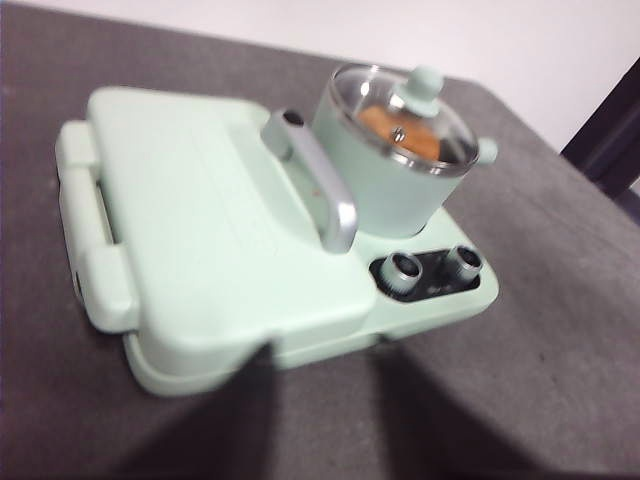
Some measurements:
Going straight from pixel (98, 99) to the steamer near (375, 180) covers 23.4 centimeters.
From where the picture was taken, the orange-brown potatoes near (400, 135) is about 41.5 centimeters away.
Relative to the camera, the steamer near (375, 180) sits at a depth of 39.6 centimeters.
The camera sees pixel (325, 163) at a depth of 35.6 centimeters.
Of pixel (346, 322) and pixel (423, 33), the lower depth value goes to pixel (346, 322).
